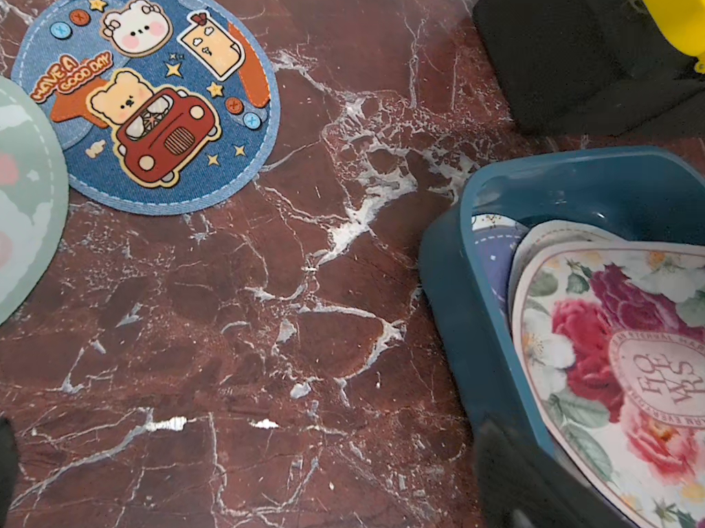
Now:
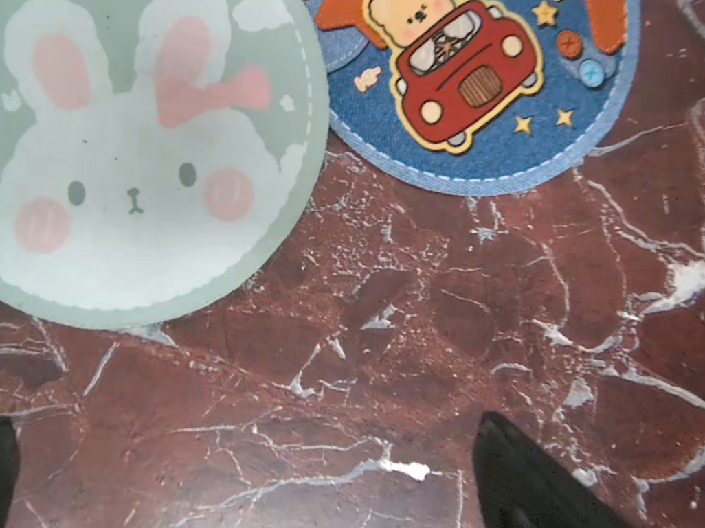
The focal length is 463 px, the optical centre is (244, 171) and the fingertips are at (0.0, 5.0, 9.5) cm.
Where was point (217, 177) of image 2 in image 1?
out of view
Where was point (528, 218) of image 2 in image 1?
[229, 220]
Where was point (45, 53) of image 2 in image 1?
out of view
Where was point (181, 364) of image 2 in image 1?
out of view
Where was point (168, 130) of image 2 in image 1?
out of view
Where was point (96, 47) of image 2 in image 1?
out of view
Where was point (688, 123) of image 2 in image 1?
[321, 141]
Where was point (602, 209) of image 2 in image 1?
[278, 203]
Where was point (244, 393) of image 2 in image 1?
[22, 404]
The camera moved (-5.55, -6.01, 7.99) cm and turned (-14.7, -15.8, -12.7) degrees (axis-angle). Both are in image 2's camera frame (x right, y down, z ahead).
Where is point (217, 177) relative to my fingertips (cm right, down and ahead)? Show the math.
Same point in image 1: out of view, so can't triangulate
Estimated depth ≈ 19.7 cm
Right of the camera = (x - centre x) · depth / focal length = (217 - 244) · 19.7 / 463 = -1.1 cm
Down from the camera = (y - centre y) · depth / focal length = (177 - 171) · 19.7 / 463 = 0.3 cm
Offset = (right, down, depth) - fingertips = (-1.1, 0.3, 19.7) - (0.0, 5.0, 9.5) = (-1.1, -4.7, 10.2) cm
If I closed now, would that point be between the fingertips? no
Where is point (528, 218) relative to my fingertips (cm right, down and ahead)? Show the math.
Same point in image 1: (229, 220)
Lens distortion: small
With the camera's turn undone = (229, 220) rotated by (14.7, 15.8, 12.7) degrees = (362, 110)
Parallax in x = 362 - 528 = -166 px
Pixels from centre = 362 - 244 = 118 px
Depth = (focal length · move right - pixels from centre · move ahead) / parallax = (463 · (-5.55) - 118 · 7.99) / (-166) = (-2569.65 - 942.82) / (-166) = -3512.47 / (-166) = 21.2 cm
Right of the camera ≈ 13.1 cm
Down from the camera ≈ 2.0 cm
Offset = (right, down, depth) - fingertips = (13.1, 2.0, 21.2) - (0.0, 5.0, 9.5) = (13.1, -3.0, 11.7) cm
If I closed now, would that point be between the fingertips? no
